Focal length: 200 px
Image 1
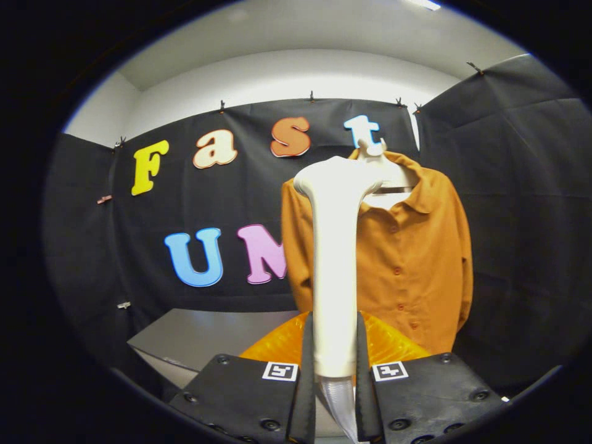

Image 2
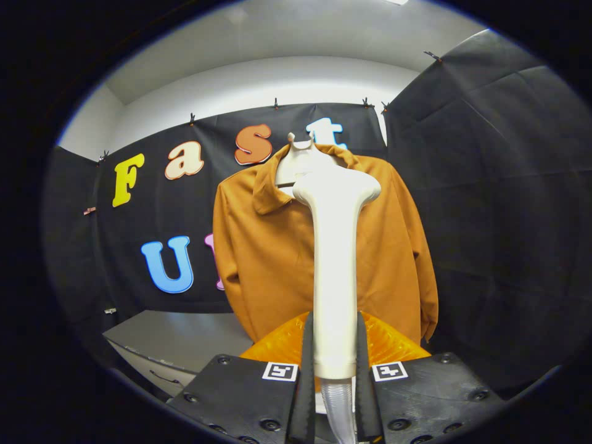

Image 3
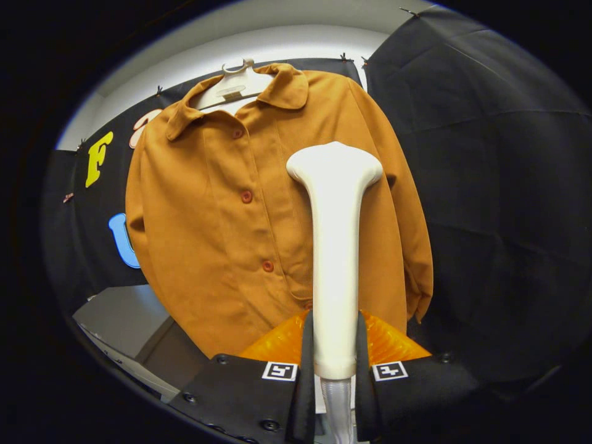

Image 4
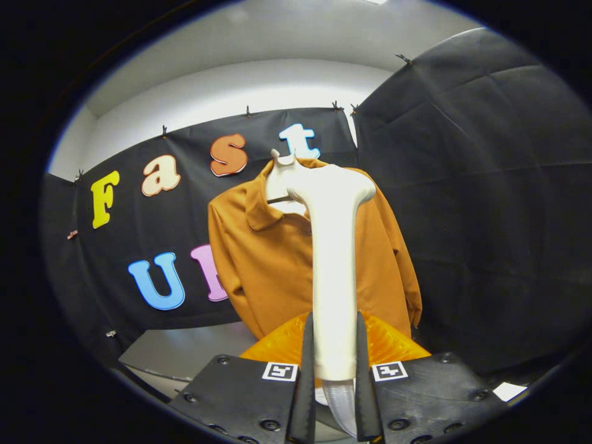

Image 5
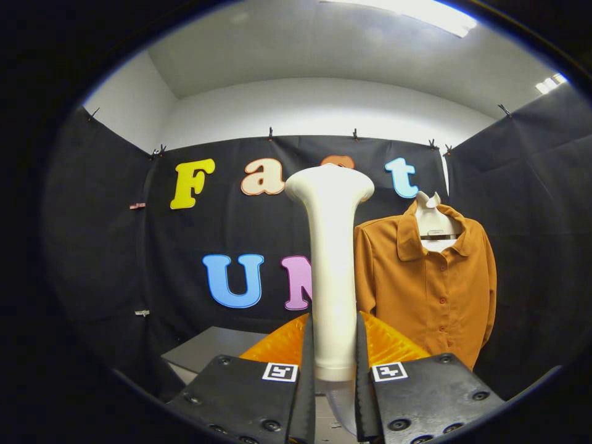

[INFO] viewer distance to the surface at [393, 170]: 1094 mm
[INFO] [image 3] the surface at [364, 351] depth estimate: 77 mm
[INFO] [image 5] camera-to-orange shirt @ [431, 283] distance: 378 mm
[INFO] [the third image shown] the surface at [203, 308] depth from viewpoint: 241 mm
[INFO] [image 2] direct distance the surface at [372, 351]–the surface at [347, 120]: 1342 mm
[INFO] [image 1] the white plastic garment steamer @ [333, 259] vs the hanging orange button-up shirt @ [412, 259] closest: the white plastic garment steamer
